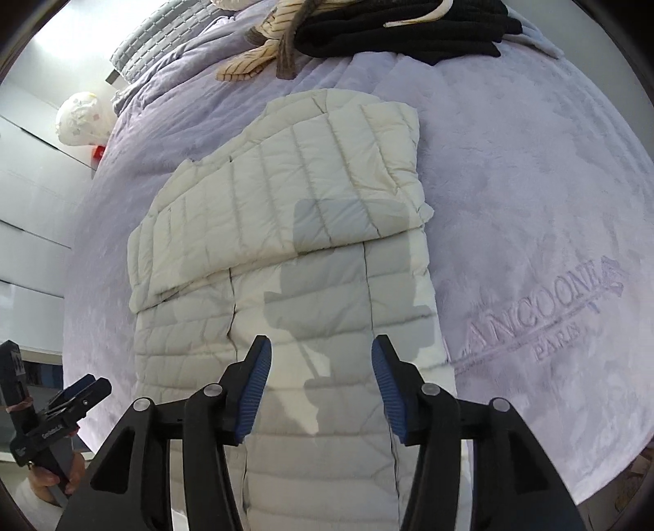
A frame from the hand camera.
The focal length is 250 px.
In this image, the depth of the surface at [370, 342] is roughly 7.3in.
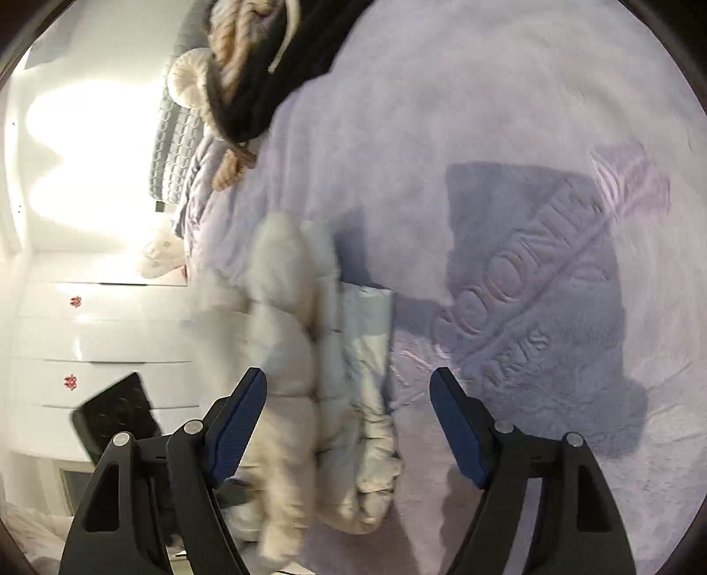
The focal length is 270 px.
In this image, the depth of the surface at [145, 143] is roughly 46.2in.
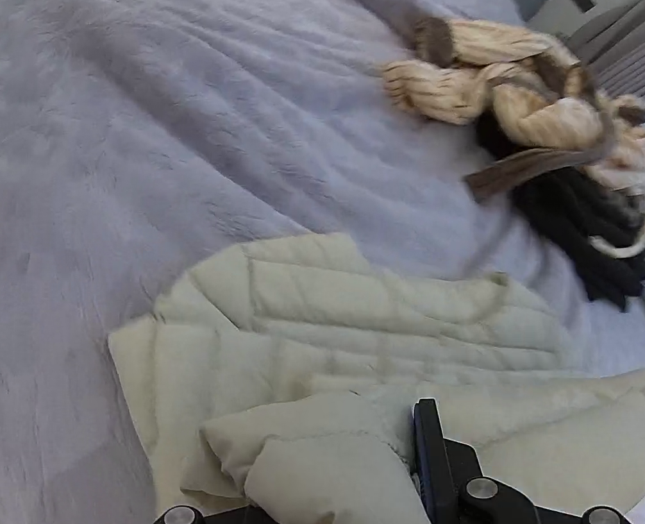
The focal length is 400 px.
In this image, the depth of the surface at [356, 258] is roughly 12.2in.
